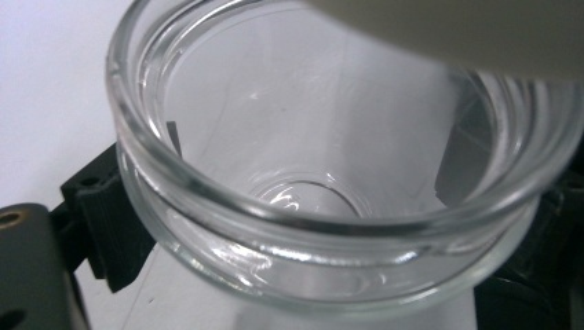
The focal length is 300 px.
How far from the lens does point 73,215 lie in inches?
2.79

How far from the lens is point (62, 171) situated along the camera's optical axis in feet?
0.664

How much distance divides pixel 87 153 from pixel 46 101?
6.3 centimetres

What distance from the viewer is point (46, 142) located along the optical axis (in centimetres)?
21.2

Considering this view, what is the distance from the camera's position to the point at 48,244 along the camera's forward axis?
0.060m

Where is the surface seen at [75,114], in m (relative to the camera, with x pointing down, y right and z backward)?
(-0.039, -0.166, -0.226)

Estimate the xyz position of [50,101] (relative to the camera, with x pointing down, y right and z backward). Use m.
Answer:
(-0.050, -0.188, -0.230)

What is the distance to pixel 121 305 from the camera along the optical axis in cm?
16.7

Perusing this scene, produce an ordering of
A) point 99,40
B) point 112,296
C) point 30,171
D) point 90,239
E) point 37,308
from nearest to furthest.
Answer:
point 37,308, point 90,239, point 112,296, point 30,171, point 99,40

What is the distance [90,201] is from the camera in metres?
0.068

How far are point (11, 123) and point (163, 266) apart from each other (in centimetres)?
16.1

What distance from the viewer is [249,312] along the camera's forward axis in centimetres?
17.2

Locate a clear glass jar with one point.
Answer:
(207, 197)

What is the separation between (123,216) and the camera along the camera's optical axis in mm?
72

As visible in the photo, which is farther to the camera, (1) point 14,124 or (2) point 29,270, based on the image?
(1) point 14,124

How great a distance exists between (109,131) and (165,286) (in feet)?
0.411

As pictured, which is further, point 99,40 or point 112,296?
point 99,40
